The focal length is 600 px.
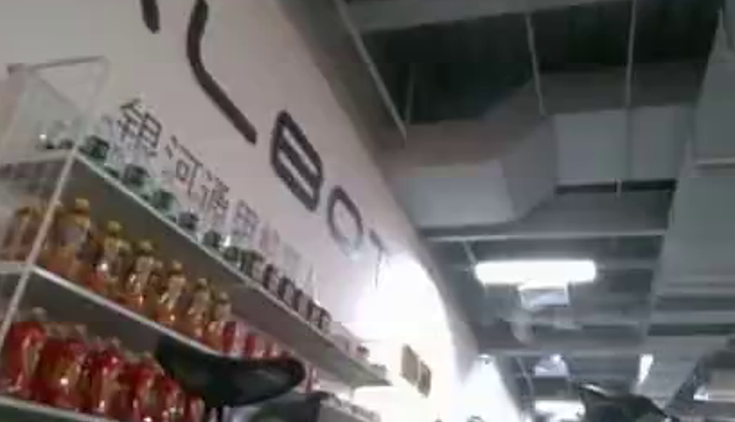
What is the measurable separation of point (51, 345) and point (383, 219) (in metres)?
0.619

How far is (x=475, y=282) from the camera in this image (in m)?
1.254

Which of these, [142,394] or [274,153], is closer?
[142,394]

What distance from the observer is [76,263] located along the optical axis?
28.4 cm

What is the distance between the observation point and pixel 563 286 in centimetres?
103.5

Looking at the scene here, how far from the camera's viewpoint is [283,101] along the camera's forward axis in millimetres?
607

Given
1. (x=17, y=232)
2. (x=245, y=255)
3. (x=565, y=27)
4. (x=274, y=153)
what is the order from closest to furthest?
(x=17, y=232)
(x=245, y=255)
(x=274, y=153)
(x=565, y=27)

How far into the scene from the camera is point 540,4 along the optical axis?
0.603 m

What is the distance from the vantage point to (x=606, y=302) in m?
1.196

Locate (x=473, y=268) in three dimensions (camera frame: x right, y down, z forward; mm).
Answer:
(217, 117, 1192)

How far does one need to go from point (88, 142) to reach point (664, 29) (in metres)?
0.707

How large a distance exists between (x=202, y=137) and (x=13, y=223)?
0.209m

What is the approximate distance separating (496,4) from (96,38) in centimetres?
38.8

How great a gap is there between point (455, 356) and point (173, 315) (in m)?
0.933

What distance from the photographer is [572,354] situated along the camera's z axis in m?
1.257

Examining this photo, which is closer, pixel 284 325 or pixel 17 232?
pixel 17 232

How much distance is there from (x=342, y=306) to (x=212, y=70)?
0.319 metres

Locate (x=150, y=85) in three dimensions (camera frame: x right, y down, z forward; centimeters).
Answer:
(-14.6, -8.4, 42.8)

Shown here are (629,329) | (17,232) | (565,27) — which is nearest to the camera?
(17,232)

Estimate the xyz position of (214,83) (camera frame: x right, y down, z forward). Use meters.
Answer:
(-0.120, -0.101, 0.500)

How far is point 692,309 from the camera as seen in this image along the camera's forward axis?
3.344ft

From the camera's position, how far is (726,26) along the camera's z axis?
499 millimetres

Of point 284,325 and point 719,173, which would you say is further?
point 719,173
